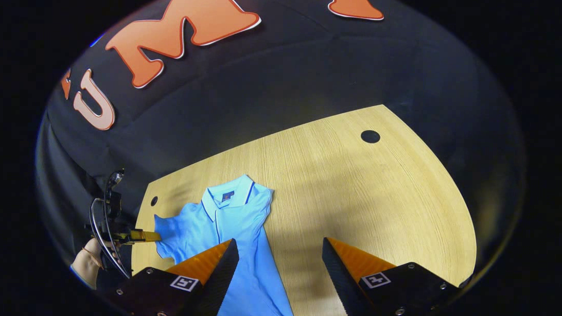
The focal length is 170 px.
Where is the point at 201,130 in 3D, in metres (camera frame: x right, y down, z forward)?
(-0.251, -0.102, 0.480)

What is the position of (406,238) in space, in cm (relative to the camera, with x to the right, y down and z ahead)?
(22.9, 15.4, 20.0)

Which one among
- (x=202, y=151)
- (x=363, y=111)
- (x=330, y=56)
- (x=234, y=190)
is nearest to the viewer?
(x=330, y=56)

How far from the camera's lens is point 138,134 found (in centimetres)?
41.2

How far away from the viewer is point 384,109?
0.465 m

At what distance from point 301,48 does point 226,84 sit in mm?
207

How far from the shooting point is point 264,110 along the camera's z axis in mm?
462

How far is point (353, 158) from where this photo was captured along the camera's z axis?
1.230ft

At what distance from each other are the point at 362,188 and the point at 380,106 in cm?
37.2

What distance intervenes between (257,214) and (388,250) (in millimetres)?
278

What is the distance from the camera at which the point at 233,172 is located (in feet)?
1.603

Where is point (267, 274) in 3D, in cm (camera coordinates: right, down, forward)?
(-2.4, 24.8, 23.9)

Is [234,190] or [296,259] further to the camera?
[234,190]

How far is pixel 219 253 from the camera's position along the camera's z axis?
0.105 m

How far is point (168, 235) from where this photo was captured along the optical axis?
356mm

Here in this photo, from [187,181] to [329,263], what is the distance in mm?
585

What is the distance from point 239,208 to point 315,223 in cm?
18.4

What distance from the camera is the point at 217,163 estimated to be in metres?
0.548

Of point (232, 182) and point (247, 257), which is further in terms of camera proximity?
point (232, 182)

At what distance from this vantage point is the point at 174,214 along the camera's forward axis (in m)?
0.440

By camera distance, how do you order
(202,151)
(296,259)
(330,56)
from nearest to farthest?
(296,259) → (330,56) → (202,151)

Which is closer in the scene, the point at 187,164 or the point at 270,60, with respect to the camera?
the point at 270,60

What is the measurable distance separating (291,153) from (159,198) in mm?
579
